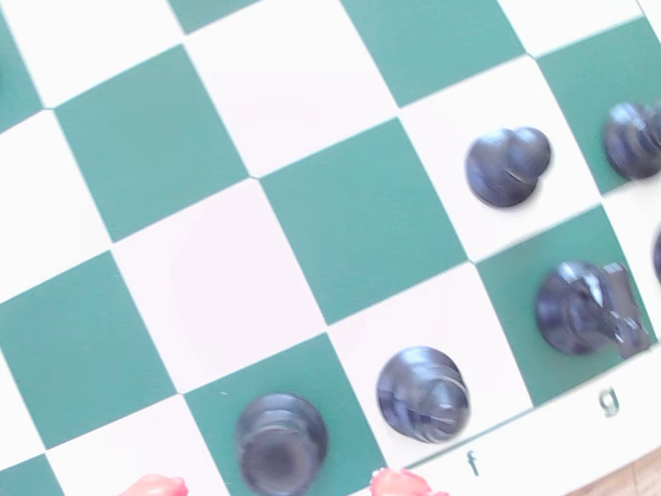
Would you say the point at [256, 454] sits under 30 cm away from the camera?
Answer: Yes.
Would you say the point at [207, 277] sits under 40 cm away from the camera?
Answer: Yes.
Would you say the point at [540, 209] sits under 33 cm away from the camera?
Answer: Yes.
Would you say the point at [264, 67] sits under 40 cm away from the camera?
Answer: Yes.
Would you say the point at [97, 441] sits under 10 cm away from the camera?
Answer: No.
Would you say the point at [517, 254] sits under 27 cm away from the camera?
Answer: Yes.
